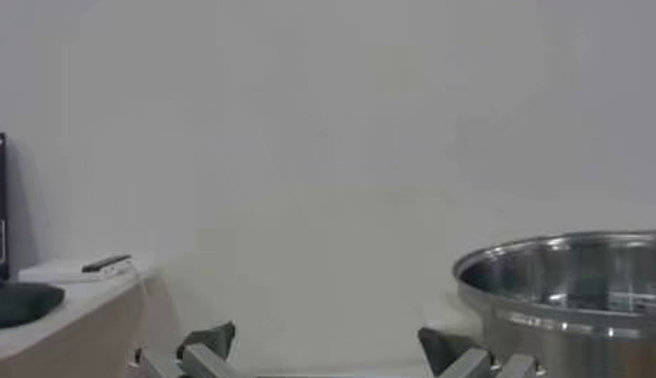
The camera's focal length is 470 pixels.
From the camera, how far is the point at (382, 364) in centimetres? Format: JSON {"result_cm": 75.0}
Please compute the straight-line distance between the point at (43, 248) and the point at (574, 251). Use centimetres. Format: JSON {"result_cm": 84.1}
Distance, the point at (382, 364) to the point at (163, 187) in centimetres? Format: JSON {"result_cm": 46.7}
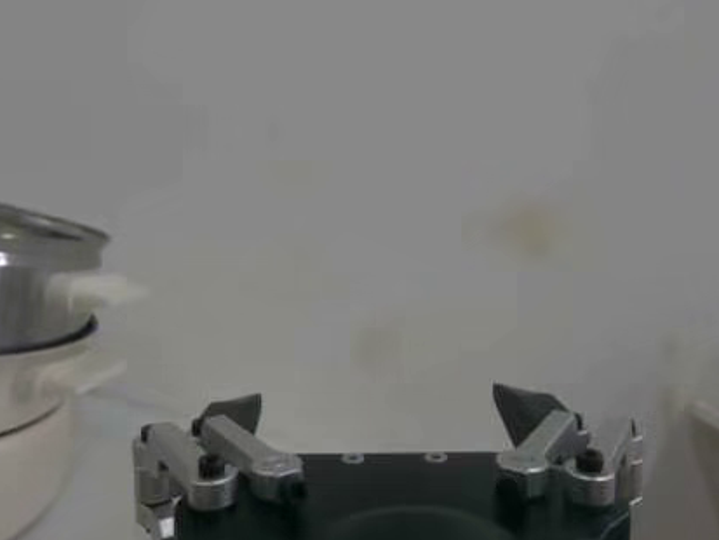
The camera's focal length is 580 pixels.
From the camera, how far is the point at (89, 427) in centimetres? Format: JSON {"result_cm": 61.7}
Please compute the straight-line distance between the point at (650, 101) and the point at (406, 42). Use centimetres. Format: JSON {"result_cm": 30.8}
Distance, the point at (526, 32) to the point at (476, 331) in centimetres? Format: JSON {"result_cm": 37.1}
